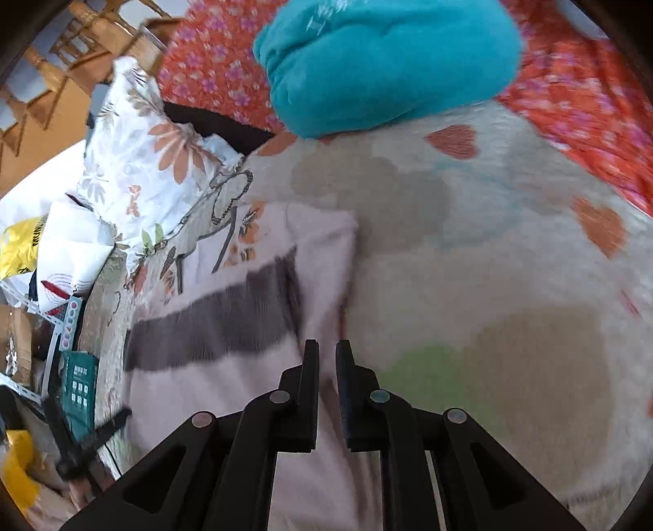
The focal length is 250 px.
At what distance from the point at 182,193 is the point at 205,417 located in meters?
0.497

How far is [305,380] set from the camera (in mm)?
88

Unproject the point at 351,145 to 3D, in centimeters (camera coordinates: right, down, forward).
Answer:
(3.6, -16.9, 28.2)

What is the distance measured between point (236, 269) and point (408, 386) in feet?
0.694

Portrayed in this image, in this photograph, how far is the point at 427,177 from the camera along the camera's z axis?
21.7cm

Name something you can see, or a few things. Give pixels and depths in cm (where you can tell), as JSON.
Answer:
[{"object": "red flowered fabric", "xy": [591, 102]}, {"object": "white floral pillow", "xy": [138, 163], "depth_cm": 37.0}, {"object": "green box", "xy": [80, 384]}, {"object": "rolled teal cloth", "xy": [383, 61]}]

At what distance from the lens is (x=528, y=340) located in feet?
0.397

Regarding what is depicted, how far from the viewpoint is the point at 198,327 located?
0.839 ft

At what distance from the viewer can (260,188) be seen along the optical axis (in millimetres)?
349

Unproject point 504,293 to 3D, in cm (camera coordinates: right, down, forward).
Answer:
(12.9, 1.0, 14.4)

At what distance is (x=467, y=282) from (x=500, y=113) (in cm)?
23.0

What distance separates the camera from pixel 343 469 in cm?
11.7

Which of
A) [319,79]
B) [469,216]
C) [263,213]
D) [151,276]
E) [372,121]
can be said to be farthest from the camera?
[151,276]

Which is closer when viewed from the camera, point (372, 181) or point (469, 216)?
point (469, 216)

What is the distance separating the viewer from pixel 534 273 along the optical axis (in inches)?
5.30

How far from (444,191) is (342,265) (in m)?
0.119

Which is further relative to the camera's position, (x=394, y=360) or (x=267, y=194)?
(x=267, y=194)

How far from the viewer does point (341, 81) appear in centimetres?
21.0
